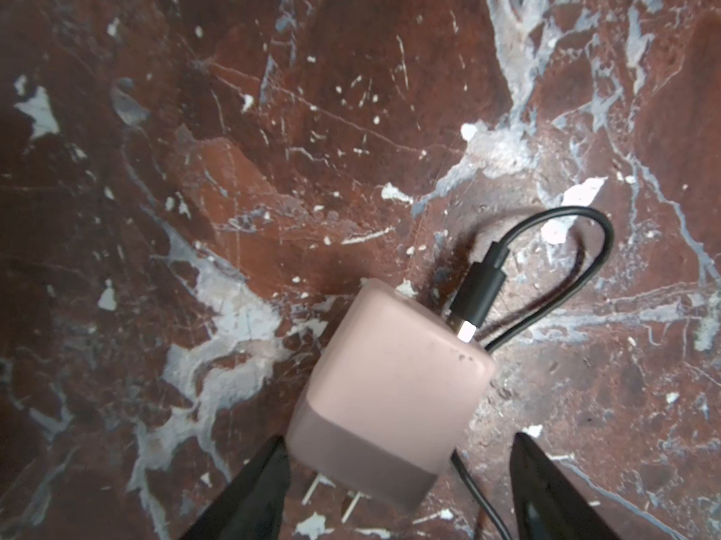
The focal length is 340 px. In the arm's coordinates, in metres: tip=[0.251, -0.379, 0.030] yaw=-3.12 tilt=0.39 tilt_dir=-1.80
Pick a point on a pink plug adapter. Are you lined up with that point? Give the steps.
Pink plug adapter: at (385, 407)
Spot straight below the gripper: (395, 451)
Gap right in the picture ≈ -0.003 m
Gap up in the picture ≈ 0.016 m
Picture right, in the arm's axes = (cos(yaw), sin(yaw)) = (cos(-3.12), sin(-3.12)) = (-1.000, -0.022)
Picture up, in the arm's axes = (-sin(yaw), cos(yaw)) = (0.022, -1.000)
Move = gap right × picture right + gap up × picture up = -0.003 × (-1.000, -0.022) + 0.016 × (0.022, -1.000) = (0.003, -0.016) m
New position = tip + move = (0.251, -0.379) + (0.003, -0.016) = (0.254, -0.395) m
Distance to move = √(0.003² + (-0.016)²) = 0.016 m
Lined up (within 0.02 m)? 0.016 < 0.02, so yes
